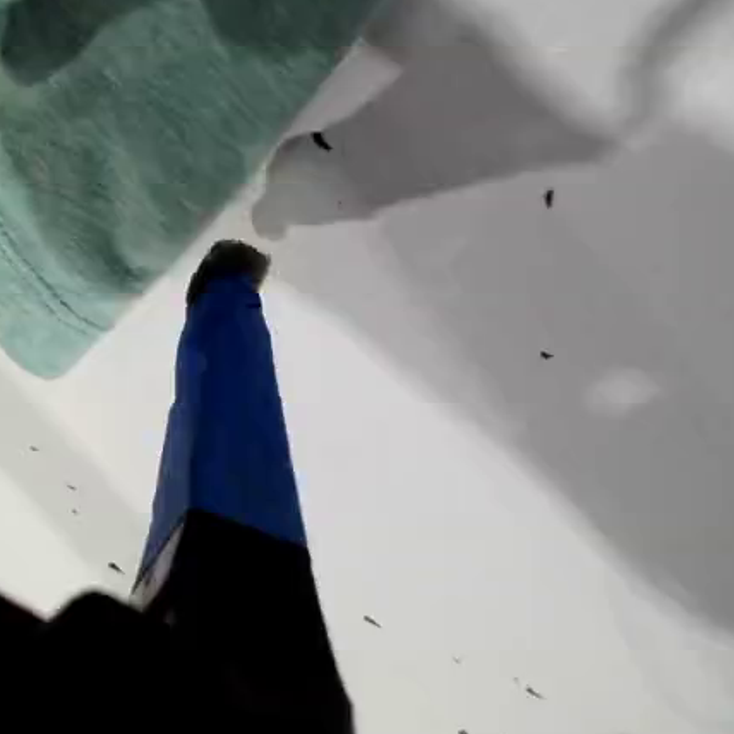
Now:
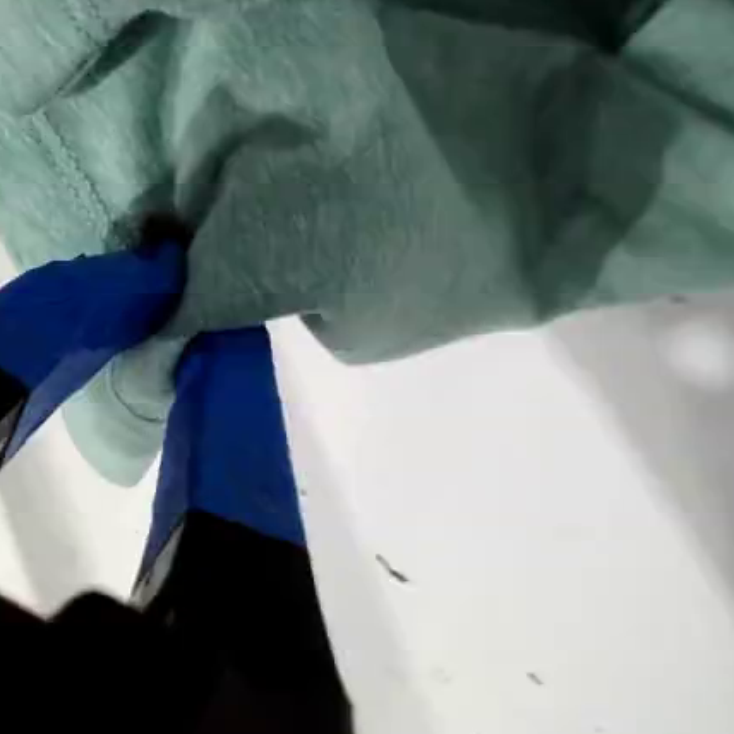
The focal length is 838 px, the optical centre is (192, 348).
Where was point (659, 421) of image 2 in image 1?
[358, 303]
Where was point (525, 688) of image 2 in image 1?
[366, 631]
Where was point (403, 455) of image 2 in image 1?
[148, 421]
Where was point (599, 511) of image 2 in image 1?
[350, 423]
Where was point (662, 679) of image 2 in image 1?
[490, 585]
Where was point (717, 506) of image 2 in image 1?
[459, 381]
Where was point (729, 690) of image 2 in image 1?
[561, 577]
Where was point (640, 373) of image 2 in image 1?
[314, 254]
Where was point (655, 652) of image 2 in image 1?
[471, 558]
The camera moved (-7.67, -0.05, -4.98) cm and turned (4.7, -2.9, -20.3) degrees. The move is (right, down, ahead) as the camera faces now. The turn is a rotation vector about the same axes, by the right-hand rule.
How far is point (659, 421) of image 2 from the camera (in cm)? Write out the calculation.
In image 1: (358, 303)
Lens distortion: small
Corrected for the turn = (358, 303) rotated by (-4.7, 2.9, 20.3) degrees = (395, 439)
Parallax in x = 395 − 659 = -264 px
Pixels from centre = 395 − 192 = 203 px
Depth = (focal length × move right − pixels from centre × move ahead) ÷ parallax = (838 × (-7.67) − 203 × (-4.98)) ÷ (-264) = (-6427.46 − (-1010.94)) ÷ (-264) = -5416.52 ÷ (-264) = 20.5 cm
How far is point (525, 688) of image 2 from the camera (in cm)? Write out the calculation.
In image 1: (366, 631)
Lens distortion: small
Corrected for the turn = (366, 631) rotated by (-4.7, 2.9, 20.3) degrees = (290, 765)
Parallax in x = 290 − 525 = -235 px
Pixels from centre = 290 − 192 = 98 px
Depth = (focal length × move right − pixels from centre × move ahead) ÷ parallax = (838 × (-7.67) − 98 × (-4.98)) ÷ (-235) = (-6427.46 − (-488.04)) ÷ (-235) = -5939.42 ÷ (-235) = 25.3 cm
